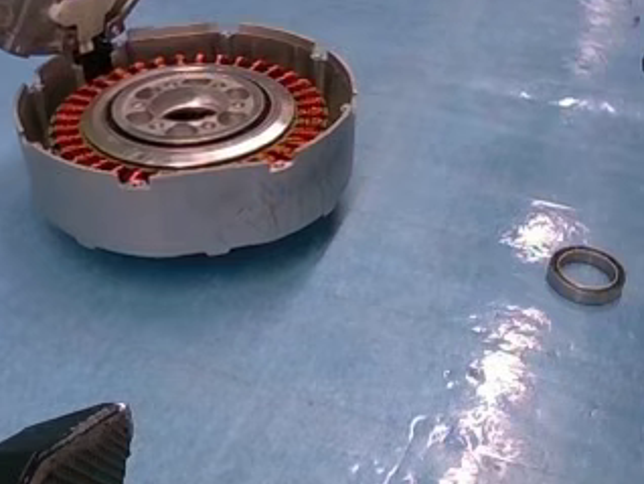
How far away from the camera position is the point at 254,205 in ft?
0.66

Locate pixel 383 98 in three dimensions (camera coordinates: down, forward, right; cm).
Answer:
(-5.2, 29.8, 2.3)

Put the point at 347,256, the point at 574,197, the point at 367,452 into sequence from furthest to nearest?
the point at 574,197, the point at 347,256, the point at 367,452

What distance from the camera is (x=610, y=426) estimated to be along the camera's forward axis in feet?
0.58

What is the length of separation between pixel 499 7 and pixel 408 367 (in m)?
0.23

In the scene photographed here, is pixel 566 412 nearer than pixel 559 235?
Yes

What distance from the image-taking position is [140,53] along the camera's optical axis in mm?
258

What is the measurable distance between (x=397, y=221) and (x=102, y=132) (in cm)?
8.8

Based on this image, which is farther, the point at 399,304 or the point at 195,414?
the point at 399,304

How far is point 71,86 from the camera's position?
0.24 m

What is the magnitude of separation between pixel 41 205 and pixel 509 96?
17.5cm

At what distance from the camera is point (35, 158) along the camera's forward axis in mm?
202

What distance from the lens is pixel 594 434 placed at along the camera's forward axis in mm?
175

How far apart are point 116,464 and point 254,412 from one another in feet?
0.27

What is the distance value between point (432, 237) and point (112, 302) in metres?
0.09

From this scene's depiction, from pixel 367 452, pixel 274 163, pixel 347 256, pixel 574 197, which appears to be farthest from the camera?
pixel 574 197

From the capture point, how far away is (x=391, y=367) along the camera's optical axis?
0.19 meters

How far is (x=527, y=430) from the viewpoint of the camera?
0.577 ft

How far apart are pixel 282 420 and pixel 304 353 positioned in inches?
0.87

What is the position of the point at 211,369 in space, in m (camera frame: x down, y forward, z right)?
(0.031, 0.189, -0.026)

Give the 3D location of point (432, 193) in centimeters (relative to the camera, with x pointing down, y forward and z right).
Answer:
(-1.4, 25.0, 3.5)

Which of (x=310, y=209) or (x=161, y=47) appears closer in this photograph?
(x=310, y=209)

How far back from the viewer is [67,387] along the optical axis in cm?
18.4
